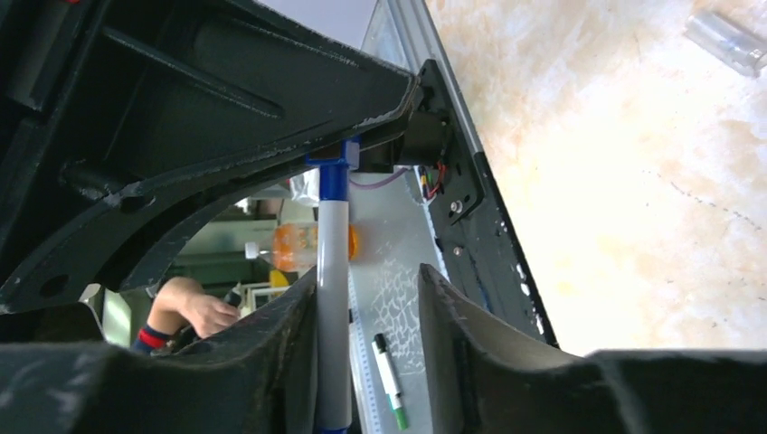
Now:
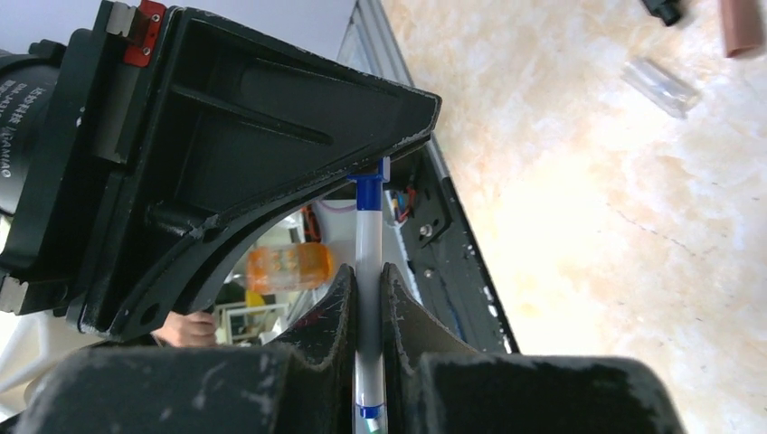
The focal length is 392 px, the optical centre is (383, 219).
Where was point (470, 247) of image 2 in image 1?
[503, 223]
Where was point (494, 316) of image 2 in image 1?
[526, 294]
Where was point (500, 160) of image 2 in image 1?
[539, 132]
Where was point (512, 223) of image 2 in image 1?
[549, 198]
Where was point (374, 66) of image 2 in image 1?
[405, 39]
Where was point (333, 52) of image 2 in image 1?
[362, 26]
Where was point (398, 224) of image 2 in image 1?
[426, 201]
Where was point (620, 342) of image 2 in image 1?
[666, 322]
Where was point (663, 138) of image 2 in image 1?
[729, 100]
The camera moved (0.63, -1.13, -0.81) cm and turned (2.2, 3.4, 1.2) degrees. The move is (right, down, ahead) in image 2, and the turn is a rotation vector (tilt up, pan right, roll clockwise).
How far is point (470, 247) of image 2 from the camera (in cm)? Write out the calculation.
Same point in image 1: (503, 223)
Lens distortion: small
Without the rotation = (503, 223) rotated by (-2.2, -3.4, -1.2) degrees = (478, 236)
Disparity in y = 236 - 247 = -11 px
Pixels from centre = 236 - 219 = 17 px
Depth = (focal length * move down - pixels from centre * move ahead) / disparity = (392 * (-1.13) - 17 * (-0.81)) / (-11) = (-442.96 - (-13.77)) / (-11) = -429.19 / (-11) = 39.0 cm
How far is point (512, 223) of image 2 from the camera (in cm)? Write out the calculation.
Same point in image 1: (549, 198)
Lens distortion: small
Without the rotation = (549, 198) rotated by (-2.2, -3.4, -1.2) degrees = (522, 210)
Disparity in y = 210 - 223 = -13 px
Pixels from centre = 210 - 219 = -9 px
Depth = (focal length * move down - pixels from centre * move ahead) / disparity = (392 * (-1.13) - (-9) * (-0.81)) / (-13) = (-442.96 - 7.29) / (-13) = -450.25 / (-13) = 34.6 cm
